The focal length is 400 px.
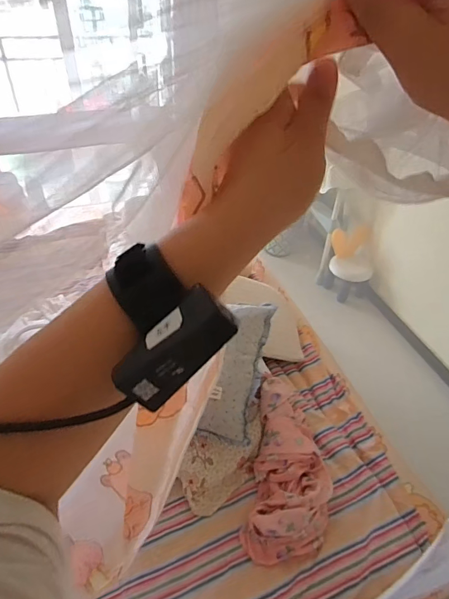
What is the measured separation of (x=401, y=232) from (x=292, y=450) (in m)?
1.73

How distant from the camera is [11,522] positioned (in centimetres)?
21.8

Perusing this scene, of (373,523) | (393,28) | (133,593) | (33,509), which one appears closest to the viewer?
(393,28)

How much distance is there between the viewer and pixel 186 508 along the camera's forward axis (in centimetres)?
104.5

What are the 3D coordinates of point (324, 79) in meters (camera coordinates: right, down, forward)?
(0.059, -0.131, 0.238)

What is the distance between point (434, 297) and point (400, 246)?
1.180 ft

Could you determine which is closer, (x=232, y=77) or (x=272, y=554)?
(x=232, y=77)

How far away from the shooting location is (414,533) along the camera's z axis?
1025 mm

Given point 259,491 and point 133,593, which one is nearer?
point 133,593

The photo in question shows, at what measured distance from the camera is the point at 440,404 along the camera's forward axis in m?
2.27

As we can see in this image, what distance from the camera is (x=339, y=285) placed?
8.994ft

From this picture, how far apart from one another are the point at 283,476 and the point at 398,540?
12.54 inches

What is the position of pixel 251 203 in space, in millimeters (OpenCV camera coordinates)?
(16, -58, 244)

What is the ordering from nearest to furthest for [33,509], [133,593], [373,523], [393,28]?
[393,28] → [33,509] → [133,593] → [373,523]

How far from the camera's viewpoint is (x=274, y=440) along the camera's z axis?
3.583 ft

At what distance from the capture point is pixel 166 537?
1009 mm

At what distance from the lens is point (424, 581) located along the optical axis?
924 millimetres

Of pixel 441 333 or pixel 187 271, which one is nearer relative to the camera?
pixel 187 271

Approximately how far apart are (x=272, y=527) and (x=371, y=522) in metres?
0.29

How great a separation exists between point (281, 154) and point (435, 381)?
2.45 m

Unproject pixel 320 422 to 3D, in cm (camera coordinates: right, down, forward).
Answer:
(29.3, 37.7, 122.8)

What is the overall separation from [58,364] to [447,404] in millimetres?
2460

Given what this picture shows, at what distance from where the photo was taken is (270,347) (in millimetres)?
1445
